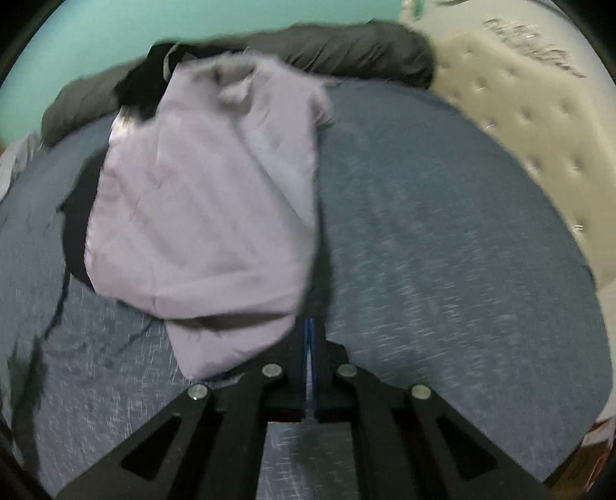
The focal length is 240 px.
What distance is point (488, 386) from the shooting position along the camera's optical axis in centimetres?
16.4

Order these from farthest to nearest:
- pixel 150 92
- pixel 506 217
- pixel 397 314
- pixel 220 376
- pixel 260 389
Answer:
pixel 150 92 → pixel 506 217 → pixel 397 314 → pixel 220 376 → pixel 260 389

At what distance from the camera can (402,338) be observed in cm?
20.8

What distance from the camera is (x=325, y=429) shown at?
0.164m

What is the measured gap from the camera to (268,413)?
0.065 metres

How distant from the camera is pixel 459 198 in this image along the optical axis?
0.318 m

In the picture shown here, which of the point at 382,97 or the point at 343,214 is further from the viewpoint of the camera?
the point at 382,97

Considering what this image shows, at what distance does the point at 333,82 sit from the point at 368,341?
80.0 centimetres

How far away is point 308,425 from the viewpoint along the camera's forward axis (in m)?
0.167

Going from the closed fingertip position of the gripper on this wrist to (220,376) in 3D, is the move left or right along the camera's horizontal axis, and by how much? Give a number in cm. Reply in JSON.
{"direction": "left", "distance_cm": 7.5}

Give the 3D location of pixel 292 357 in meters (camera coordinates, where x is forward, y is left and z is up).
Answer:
(0.087, 0.006, -0.036)

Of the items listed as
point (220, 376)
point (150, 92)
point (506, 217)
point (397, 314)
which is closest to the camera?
point (220, 376)

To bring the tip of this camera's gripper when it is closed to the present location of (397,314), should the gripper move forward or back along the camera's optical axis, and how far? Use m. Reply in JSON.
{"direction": "forward", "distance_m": 0.094}

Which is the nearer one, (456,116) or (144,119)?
(144,119)

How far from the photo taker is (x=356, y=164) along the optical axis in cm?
36.4

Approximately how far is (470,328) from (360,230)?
0.177 meters

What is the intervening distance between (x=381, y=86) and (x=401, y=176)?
1.816 ft

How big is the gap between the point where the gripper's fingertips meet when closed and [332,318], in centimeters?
10.1

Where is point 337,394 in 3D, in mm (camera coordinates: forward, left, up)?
(68, -10, -42)

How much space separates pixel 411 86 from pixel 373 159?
1.837 ft

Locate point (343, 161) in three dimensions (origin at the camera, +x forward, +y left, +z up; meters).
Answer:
(0.369, -0.064, 0.173)

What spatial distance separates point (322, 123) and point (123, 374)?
555mm

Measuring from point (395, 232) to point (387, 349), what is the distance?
0.149m

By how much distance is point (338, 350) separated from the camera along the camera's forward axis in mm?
90

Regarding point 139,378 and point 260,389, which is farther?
point 139,378

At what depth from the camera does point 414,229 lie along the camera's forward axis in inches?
11.20

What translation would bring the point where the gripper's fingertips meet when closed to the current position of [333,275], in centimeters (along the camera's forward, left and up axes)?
(12.2, -2.8, 2.4)
